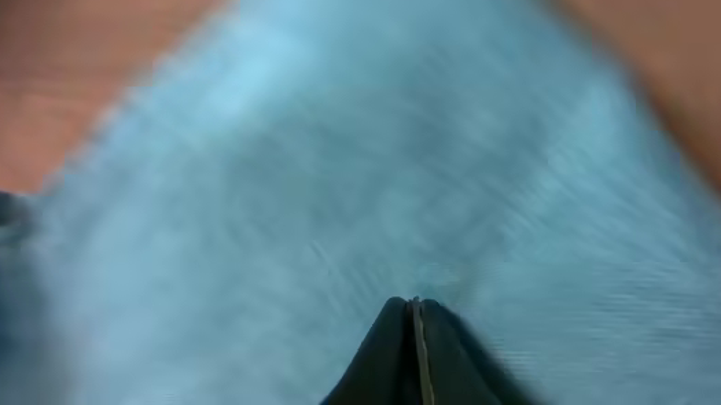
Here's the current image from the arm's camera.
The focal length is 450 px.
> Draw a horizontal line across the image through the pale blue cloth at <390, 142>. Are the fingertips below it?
Yes
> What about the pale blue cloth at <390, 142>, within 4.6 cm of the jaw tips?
No
